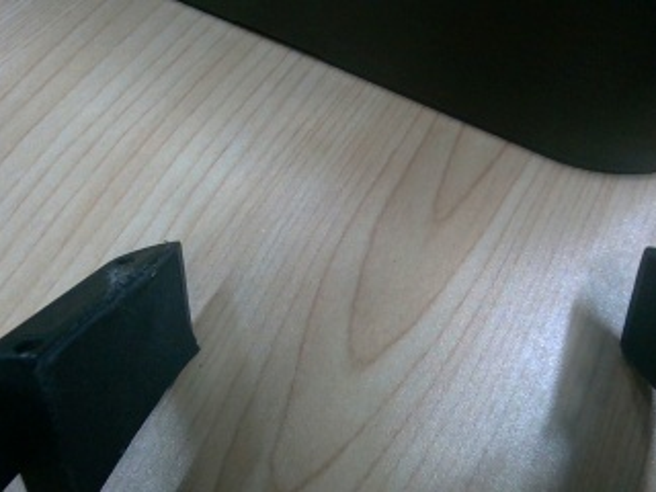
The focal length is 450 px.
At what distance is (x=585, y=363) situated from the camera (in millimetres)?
89

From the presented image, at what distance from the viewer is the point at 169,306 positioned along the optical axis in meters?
0.081

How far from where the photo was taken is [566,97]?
3.55 inches

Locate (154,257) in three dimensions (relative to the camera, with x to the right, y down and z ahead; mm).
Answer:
(-30, 2, 79)

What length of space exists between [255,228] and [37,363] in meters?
0.058

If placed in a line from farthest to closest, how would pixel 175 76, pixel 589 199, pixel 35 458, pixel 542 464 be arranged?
pixel 175 76
pixel 589 199
pixel 542 464
pixel 35 458

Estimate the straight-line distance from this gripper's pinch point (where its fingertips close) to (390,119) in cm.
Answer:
4.2

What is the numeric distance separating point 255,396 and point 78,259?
5.4cm

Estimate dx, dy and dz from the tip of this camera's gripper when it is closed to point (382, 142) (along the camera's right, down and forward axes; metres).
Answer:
(-0.005, -0.035, 0.004)

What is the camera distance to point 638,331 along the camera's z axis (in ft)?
0.248

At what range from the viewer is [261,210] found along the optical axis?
110 millimetres

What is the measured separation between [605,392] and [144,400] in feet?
0.288

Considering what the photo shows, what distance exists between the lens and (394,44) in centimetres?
10.6

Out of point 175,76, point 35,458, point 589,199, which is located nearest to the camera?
point 35,458

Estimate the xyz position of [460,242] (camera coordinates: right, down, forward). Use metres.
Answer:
(0.031, -0.001, 0.102)

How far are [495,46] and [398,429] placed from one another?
0.265ft

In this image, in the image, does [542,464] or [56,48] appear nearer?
[542,464]

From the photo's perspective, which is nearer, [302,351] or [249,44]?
[302,351]

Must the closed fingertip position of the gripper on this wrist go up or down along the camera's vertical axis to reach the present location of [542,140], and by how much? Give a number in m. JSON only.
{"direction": "up", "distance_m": 0.034}

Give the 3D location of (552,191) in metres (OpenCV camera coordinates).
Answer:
(0.056, -0.014, 0.106)

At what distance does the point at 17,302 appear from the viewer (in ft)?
0.343

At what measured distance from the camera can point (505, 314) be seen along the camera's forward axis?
0.309ft

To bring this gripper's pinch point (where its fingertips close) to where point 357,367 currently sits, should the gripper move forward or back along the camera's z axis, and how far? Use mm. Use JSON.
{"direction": "back", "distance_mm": 20}

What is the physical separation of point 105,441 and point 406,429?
52 mm

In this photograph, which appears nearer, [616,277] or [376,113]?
[616,277]

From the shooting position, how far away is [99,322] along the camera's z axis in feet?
0.215
